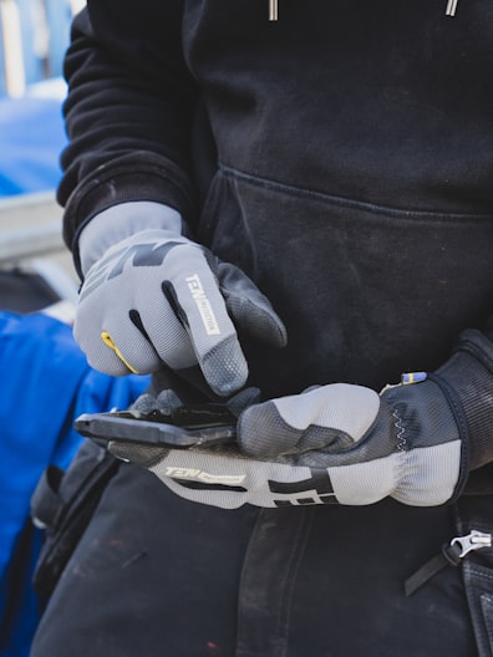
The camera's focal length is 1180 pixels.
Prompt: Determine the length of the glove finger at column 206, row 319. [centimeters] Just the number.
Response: 9.5

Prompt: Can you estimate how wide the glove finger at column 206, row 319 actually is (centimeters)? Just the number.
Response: 2.8

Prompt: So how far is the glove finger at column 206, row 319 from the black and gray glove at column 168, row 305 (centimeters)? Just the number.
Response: 4.1

